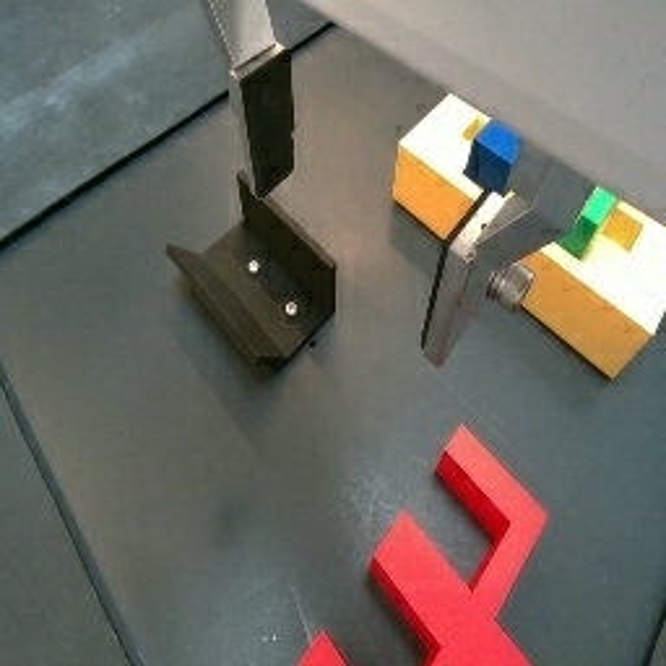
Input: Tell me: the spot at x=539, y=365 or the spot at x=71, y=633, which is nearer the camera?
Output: spot at x=71, y=633
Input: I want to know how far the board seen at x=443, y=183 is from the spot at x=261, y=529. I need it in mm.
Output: 263
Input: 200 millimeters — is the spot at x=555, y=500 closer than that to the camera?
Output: no
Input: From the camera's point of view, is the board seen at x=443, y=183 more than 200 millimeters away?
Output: yes
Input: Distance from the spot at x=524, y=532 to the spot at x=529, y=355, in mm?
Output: 128
